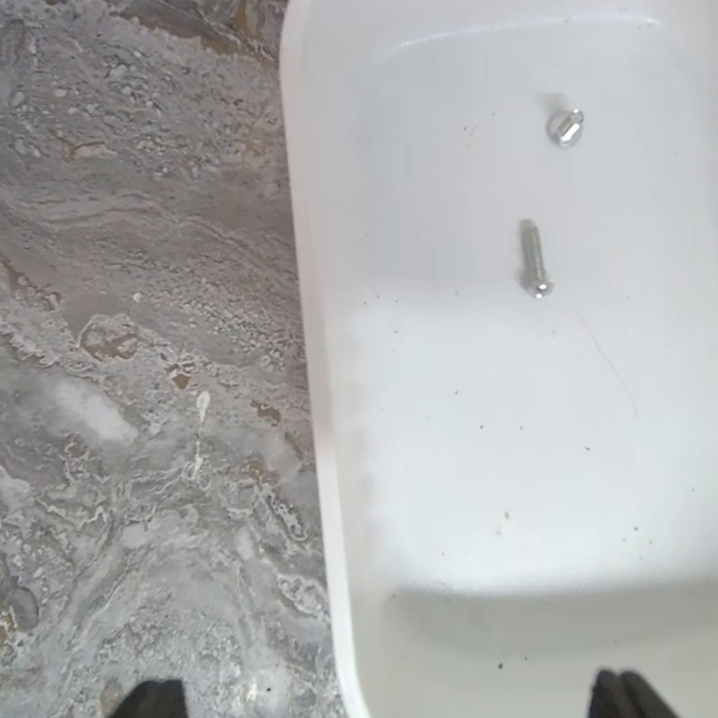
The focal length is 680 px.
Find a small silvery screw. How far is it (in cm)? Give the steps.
Location: (528, 228)
Edges: (523, 222), (542, 296)
Size in pixels = √((542 - 523)² + (296 - 222)²) = 76 px
True size ≈ 2.6 cm
Distance = focal length × true size / size in pixels = 680 × 2.6 / 76 = 23.3 cm
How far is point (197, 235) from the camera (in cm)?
24.5
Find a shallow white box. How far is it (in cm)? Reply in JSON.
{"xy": [622, 471], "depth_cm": 23.8}
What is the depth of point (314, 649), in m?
0.240
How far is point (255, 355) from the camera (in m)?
0.243
